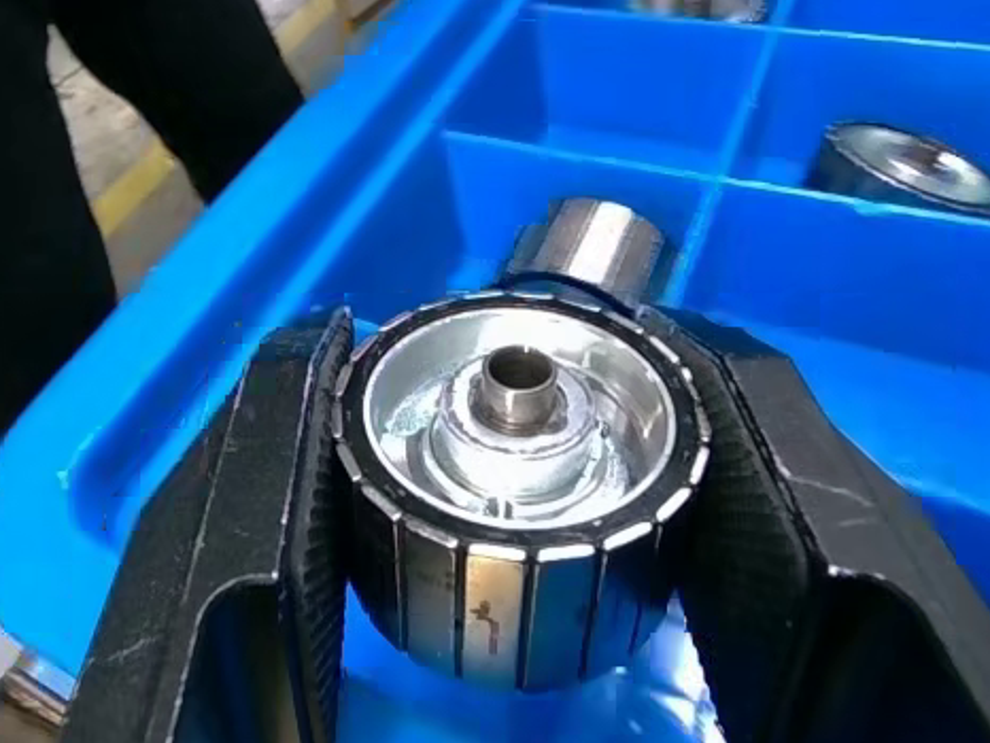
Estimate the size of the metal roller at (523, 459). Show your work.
Actual size: about 3.8 cm
Edge pixels: (523, 296), (523, 688)
Size in the image = 688 - 296 = 392 px
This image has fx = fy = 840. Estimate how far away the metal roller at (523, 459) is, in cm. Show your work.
Distance = focal length * actual size / size in the image = 840 * 3.8 / 392 = 8.1 cm
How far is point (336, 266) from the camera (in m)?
0.143
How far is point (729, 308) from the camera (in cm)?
15.9
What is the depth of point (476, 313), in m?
0.090
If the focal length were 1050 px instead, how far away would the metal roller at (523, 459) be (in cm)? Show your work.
Distance = focal length * actual size / size in the image = 1050 * 3.8 / 392 = 10.2 cm
